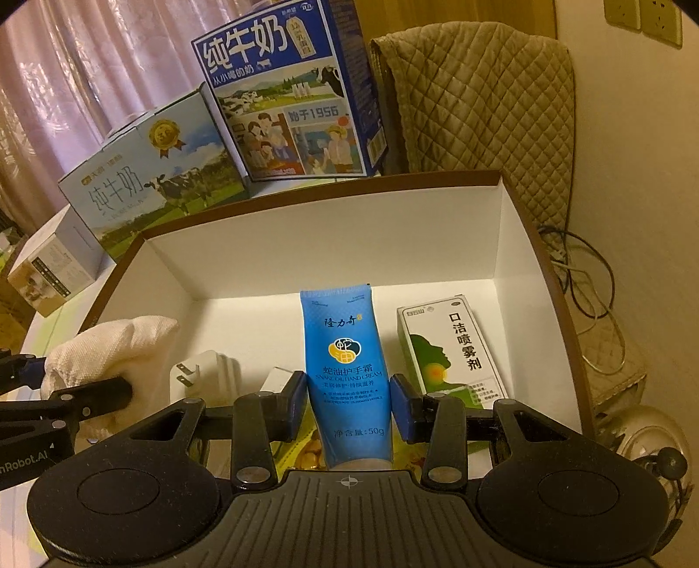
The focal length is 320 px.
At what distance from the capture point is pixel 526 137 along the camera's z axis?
0.514m

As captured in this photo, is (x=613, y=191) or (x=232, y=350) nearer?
(x=232, y=350)

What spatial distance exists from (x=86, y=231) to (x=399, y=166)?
0.624 m

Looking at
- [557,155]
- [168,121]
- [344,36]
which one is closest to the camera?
[344,36]

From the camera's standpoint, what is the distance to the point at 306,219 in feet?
0.853

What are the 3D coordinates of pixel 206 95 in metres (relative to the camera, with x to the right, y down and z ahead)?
(-0.201, -0.293, 0.365)

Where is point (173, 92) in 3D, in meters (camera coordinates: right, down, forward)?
(-0.729, -0.875, 1.012)

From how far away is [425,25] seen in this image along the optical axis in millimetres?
396

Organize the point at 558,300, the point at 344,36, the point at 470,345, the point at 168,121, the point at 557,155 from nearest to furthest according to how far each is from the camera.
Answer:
the point at 558,300
the point at 470,345
the point at 344,36
the point at 168,121
the point at 557,155

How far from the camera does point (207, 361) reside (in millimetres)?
227

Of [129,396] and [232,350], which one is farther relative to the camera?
[232,350]

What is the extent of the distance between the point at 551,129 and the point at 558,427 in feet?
2.211

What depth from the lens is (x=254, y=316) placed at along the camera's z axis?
1.087ft

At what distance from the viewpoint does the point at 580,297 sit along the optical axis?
0.597 m

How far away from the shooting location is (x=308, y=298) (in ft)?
0.564

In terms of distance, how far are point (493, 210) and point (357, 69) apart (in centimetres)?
28.1

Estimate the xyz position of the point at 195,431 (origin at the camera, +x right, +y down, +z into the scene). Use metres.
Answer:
(-0.038, 0.032, 0.071)

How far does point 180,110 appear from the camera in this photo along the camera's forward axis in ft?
1.150

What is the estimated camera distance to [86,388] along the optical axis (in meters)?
0.124

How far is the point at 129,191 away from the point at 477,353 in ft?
1.667

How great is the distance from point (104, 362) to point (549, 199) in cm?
80.0

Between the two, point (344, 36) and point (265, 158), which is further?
point (265, 158)

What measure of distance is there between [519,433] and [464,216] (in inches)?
7.97
